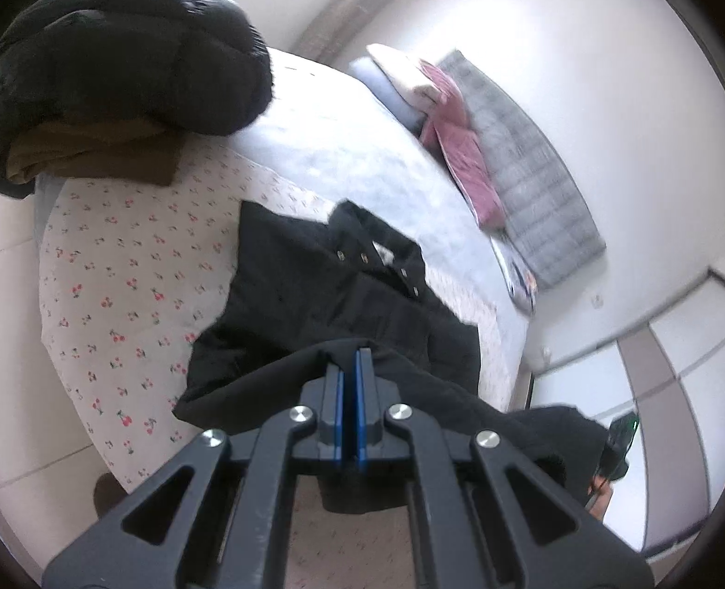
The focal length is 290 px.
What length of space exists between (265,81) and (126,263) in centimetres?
35.5

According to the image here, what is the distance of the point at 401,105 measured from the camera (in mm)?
1320

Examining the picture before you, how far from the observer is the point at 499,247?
1375 mm

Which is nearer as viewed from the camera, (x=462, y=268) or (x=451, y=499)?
(x=451, y=499)

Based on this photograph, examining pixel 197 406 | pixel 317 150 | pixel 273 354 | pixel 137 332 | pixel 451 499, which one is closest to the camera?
pixel 451 499

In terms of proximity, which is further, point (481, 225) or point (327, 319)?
point (481, 225)

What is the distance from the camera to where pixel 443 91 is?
125.8cm

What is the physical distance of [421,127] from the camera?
1.389 meters

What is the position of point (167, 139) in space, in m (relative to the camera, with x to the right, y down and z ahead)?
(-0.284, -0.229, 0.300)

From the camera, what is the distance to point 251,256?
340 mm

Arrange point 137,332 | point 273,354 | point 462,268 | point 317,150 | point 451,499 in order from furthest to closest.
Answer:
1. point 462,268
2. point 317,150
3. point 273,354
4. point 137,332
5. point 451,499

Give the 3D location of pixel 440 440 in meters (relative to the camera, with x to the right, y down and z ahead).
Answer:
(0.022, 0.040, 0.070)

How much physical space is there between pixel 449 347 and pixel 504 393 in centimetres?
38.3

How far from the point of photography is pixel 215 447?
61 millimetres

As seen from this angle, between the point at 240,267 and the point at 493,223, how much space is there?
4.708 ft

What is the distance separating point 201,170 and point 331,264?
272mm

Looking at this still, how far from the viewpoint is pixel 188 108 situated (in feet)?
0.885

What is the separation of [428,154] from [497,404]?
1295 millimetres

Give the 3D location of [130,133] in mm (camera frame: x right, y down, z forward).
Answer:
(-295, -207, 227)

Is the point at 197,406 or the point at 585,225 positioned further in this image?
the point at 585,225

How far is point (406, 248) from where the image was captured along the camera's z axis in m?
0.624

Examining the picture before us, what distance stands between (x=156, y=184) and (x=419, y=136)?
4.837ft

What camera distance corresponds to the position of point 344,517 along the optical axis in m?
0.279
